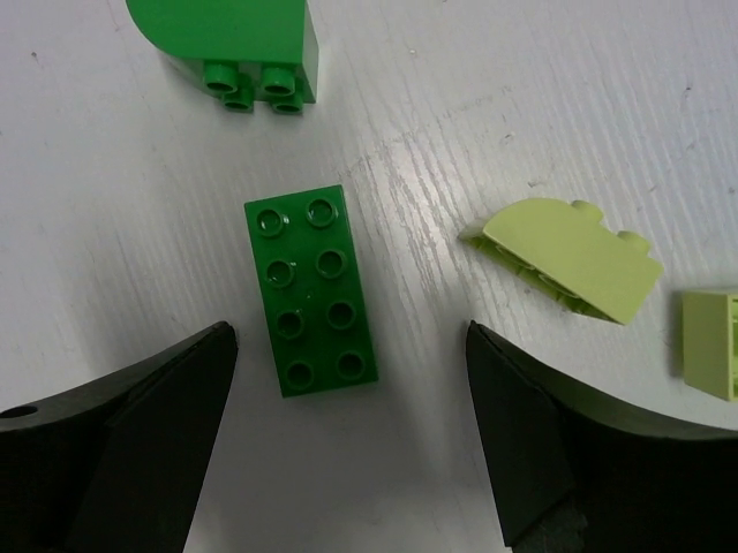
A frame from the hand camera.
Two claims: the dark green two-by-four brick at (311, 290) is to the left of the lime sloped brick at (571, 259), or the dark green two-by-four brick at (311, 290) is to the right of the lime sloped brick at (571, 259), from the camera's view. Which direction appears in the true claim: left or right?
Left.
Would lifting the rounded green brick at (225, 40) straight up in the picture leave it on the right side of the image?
No.
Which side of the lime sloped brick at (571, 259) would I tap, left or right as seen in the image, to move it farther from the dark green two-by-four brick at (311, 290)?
Left.
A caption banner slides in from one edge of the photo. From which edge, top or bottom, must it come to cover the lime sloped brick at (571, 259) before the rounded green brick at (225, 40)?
Bottom.
